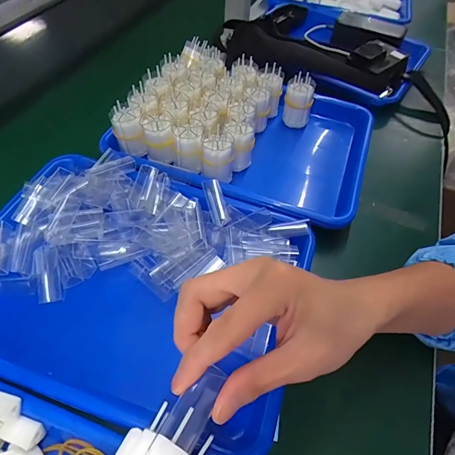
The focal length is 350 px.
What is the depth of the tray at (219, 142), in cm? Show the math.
Edges: (116, 101), (360, 194)
Actual size ≈ 35.7 cm
Size in pixels = √((360 − 116)² + (194 − 101)²) = 261 px
Depth = focal length × actual size / size in pixels = 350 × 35.7 / 261 = 47.9 cm
